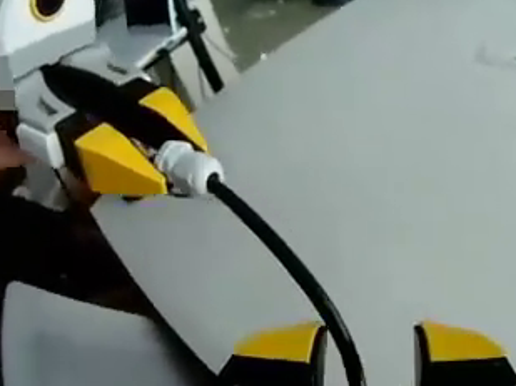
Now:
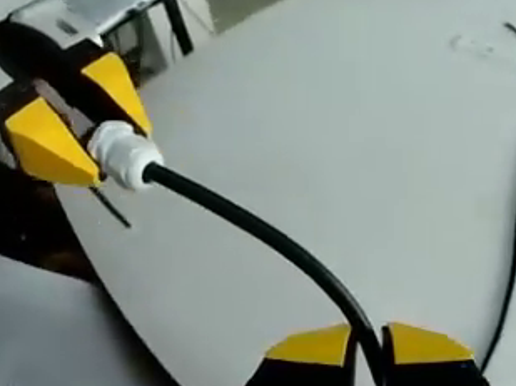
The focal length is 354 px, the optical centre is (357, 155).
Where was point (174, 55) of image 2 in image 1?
[204, 93]
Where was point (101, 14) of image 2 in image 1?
[131, 54]
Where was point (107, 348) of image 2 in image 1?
[167, 385]
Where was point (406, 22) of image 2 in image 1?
[430, 41]
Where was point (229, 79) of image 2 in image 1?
[264, 112]
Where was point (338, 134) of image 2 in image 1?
[381, 157]
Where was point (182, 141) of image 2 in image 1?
[225, 176]
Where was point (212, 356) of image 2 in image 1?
hidden
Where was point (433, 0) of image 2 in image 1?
[452, 17]
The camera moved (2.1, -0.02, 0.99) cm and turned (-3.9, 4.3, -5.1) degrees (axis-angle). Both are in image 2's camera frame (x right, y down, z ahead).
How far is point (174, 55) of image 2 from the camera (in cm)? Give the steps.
Same point in image 1: (204, 93)
Lens distortion: too large to triangulate
Depth ≈ 189.2 cm
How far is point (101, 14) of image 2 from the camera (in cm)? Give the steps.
Same point in image 1: (131, 54)
Lens distortion: too large to triangulate
Depth ≈ 50.2 cm
